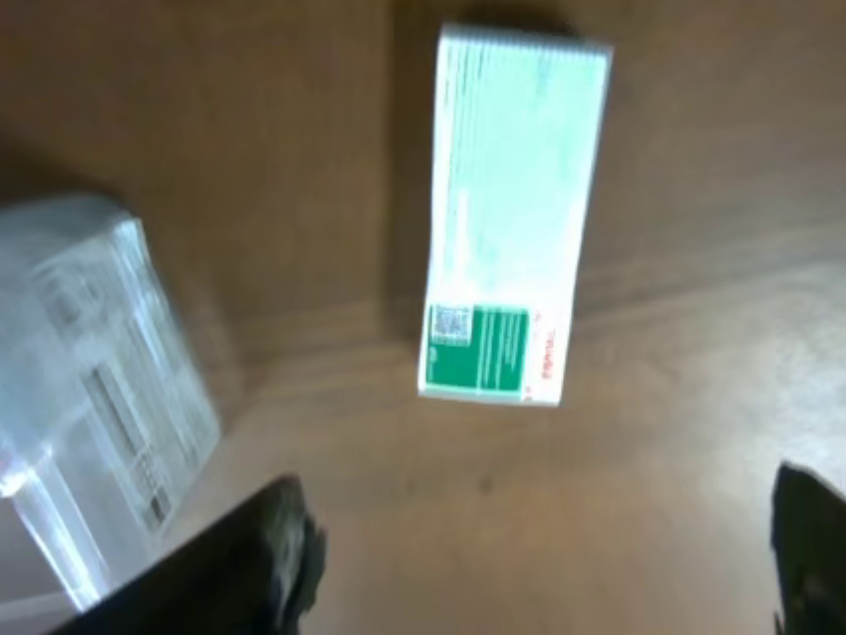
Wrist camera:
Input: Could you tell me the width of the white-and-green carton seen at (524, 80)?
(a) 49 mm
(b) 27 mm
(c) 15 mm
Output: a
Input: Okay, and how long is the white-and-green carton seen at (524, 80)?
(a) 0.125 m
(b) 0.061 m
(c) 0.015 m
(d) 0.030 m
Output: a
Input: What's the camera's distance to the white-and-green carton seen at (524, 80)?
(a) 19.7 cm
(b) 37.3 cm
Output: a
